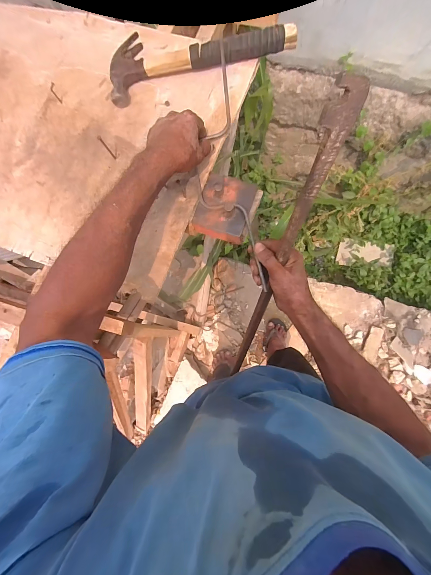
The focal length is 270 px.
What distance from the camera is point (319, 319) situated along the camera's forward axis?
0.402m

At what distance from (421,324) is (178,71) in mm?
1439

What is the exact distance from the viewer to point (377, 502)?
0.169 metres

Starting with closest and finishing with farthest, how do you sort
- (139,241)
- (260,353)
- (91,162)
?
(139,241), (91,162), (260,353)

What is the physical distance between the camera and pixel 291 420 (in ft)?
0.941

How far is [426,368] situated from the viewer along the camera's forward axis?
1229 millimetres

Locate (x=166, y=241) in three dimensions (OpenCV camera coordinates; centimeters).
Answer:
(-8.2, -7.7, 44.7)

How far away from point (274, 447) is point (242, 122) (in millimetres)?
1189

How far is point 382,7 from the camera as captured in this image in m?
0.857

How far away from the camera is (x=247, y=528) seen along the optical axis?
5.83 inches

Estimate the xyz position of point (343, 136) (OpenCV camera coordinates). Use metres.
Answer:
(0.142, -0.168, 0.297)

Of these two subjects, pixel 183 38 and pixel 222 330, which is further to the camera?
pixel 222 330

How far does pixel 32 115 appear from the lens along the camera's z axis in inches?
20.16

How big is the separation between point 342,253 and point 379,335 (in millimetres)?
707

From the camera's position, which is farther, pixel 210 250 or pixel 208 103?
pixel 210 250

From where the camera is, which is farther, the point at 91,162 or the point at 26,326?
the point at 91,162

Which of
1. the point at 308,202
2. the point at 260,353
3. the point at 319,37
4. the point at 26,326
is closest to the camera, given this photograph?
the point at 26,326

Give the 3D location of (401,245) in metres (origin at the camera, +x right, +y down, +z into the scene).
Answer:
(1.155, -0.263, 1.666)

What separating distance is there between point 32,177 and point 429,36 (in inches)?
48.99

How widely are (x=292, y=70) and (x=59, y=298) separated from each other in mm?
1294

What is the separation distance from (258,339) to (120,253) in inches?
44.35

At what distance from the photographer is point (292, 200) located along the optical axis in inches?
69.99

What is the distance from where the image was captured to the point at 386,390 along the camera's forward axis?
14.42 inches
